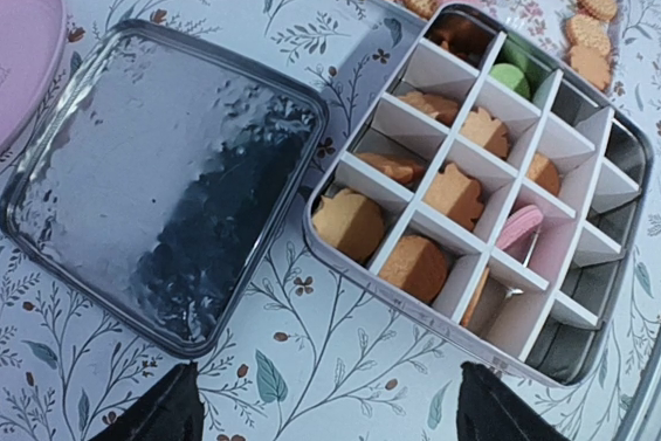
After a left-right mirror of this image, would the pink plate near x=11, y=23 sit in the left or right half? right
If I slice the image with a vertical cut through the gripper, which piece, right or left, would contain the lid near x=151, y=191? left
